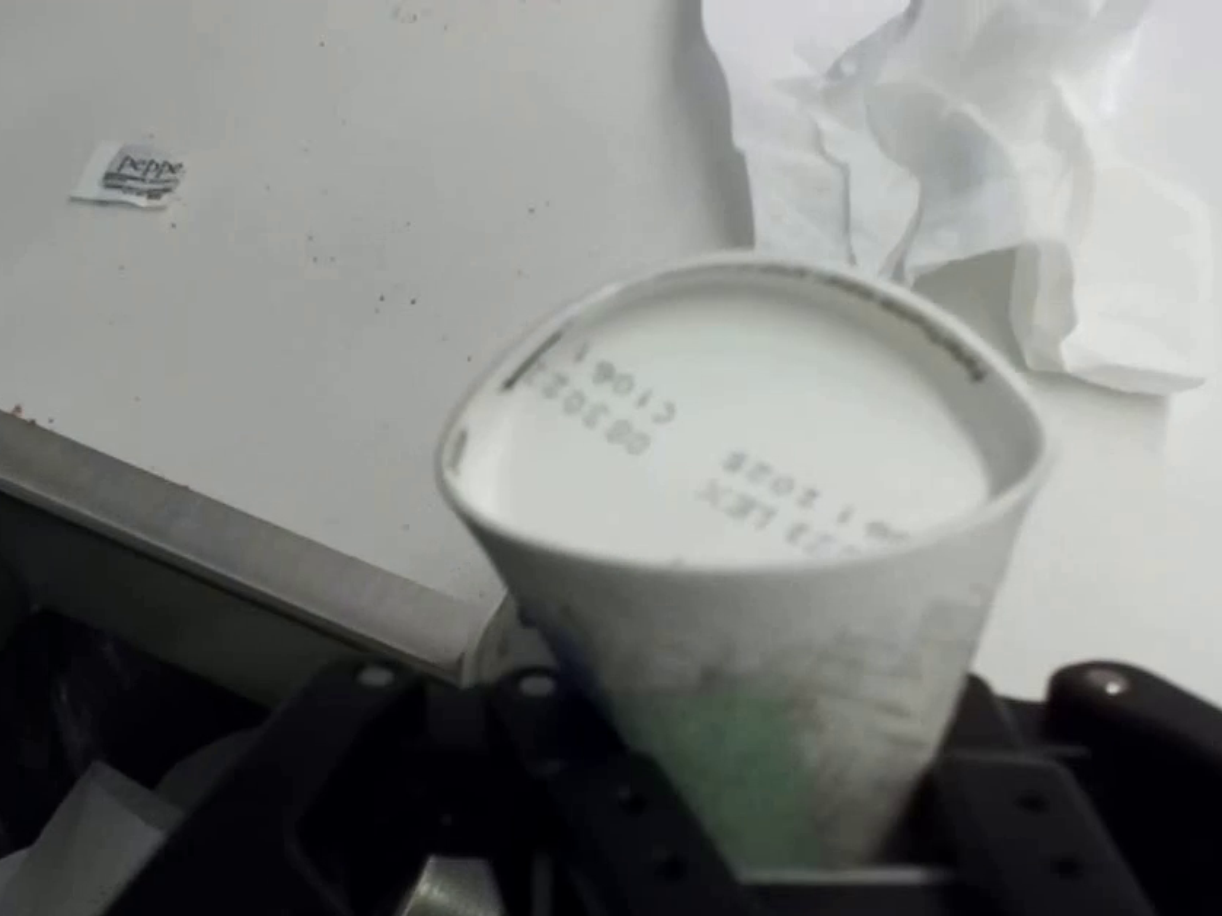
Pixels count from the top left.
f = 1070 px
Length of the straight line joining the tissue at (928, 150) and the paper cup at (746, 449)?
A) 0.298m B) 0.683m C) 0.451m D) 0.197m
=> D
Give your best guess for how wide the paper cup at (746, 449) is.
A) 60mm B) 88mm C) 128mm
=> A
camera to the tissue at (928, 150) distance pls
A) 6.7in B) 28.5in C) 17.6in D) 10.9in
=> D
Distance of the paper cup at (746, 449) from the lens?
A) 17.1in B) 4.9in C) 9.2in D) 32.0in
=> B
